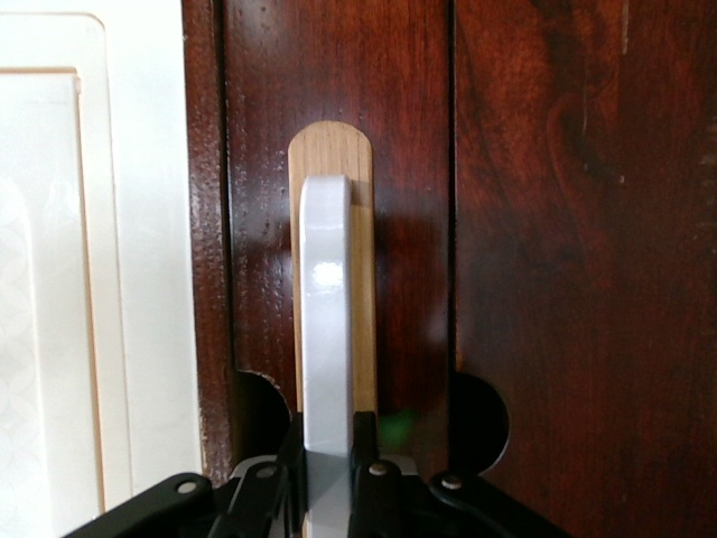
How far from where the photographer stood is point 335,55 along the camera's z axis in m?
0.149

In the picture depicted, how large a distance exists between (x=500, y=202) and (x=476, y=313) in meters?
0.040

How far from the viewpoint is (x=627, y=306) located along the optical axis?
152 millimetres

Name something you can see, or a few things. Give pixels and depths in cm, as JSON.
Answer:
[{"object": "white handle", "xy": [326, 335], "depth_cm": 12.8}]

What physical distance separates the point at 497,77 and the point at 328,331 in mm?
102

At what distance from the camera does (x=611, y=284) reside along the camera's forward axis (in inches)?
5.96

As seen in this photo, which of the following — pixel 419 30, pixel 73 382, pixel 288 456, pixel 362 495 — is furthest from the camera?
pixel 73 382

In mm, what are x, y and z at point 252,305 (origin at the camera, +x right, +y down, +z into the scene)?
(-40, 11, 160)

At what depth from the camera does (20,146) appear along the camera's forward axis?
158 mm

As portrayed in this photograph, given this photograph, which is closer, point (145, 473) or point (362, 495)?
point (362, 495)

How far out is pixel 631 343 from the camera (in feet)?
0.503

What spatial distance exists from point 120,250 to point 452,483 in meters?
0.138

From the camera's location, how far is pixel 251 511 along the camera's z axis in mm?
91

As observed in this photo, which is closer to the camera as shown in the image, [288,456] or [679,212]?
[288,456]

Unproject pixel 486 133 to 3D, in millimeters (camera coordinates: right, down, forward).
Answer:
(43, -48, 148)

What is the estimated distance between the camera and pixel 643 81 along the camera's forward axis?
144mm

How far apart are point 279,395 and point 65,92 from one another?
5.31 inches

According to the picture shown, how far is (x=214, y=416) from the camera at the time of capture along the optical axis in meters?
0.164
